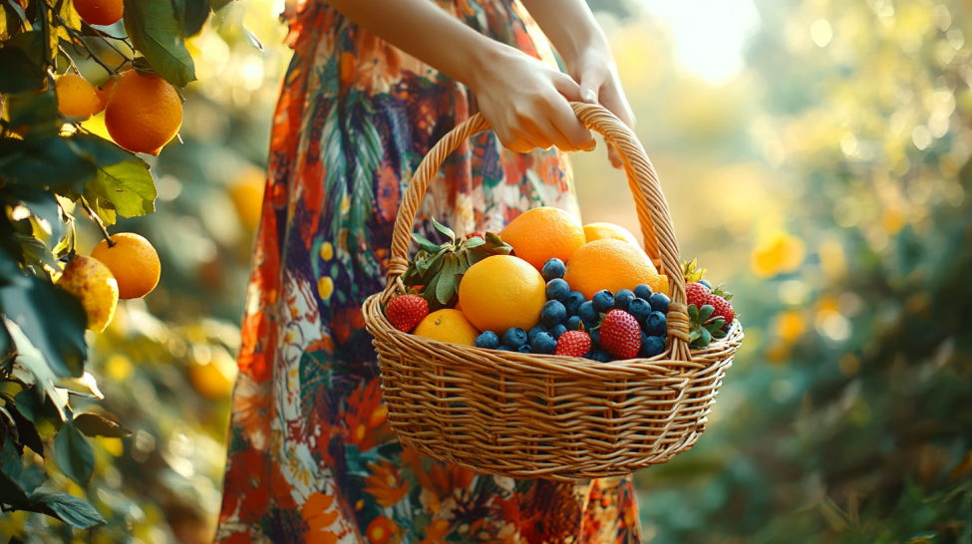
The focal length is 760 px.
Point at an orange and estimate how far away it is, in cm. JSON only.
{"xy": [610, 268], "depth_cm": 65.8}
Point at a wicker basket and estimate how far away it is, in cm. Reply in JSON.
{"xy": [548, 387], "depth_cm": 57.7}
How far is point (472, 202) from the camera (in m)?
0.867
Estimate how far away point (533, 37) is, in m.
0.926
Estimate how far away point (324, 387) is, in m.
0.834
